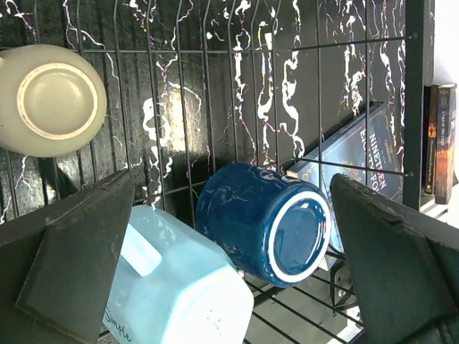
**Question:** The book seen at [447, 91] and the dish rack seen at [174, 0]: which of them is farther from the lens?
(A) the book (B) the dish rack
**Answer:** A

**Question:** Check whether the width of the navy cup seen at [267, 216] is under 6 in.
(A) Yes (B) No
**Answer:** A

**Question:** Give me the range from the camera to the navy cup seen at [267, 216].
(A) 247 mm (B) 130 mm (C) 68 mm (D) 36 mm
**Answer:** A

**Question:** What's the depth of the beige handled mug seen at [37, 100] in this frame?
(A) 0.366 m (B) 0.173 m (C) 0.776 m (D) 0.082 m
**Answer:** B

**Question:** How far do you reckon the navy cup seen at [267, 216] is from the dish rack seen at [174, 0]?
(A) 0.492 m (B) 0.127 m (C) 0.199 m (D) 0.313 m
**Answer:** C

